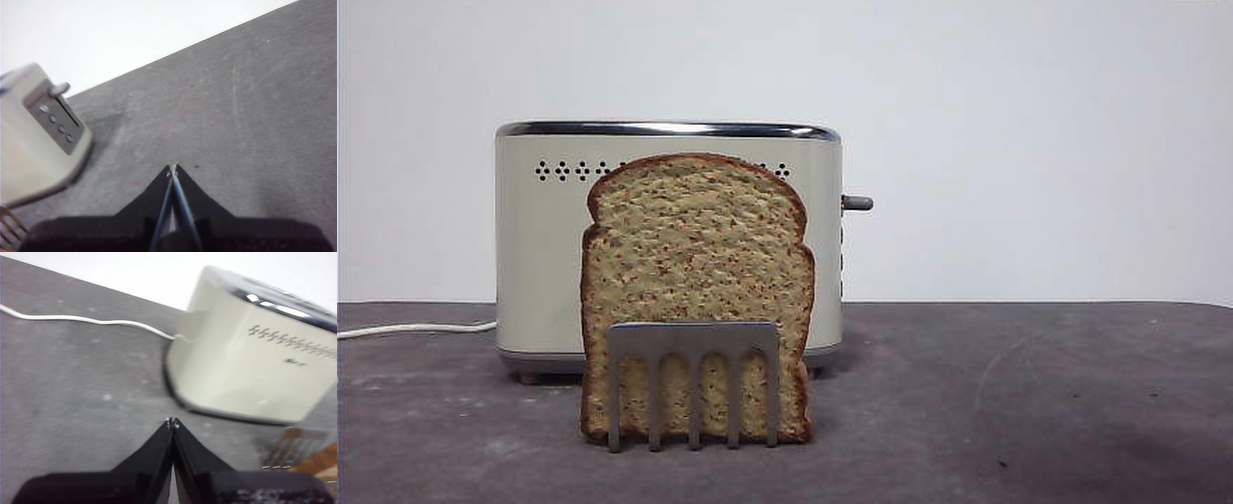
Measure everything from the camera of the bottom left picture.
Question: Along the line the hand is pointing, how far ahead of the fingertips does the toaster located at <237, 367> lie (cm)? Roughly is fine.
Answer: 17 cm

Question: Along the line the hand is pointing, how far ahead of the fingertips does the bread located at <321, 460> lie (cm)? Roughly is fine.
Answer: 8 cm

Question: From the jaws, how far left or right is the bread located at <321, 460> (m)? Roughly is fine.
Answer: Right 0.15 m

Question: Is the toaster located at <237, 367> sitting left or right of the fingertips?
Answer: Right

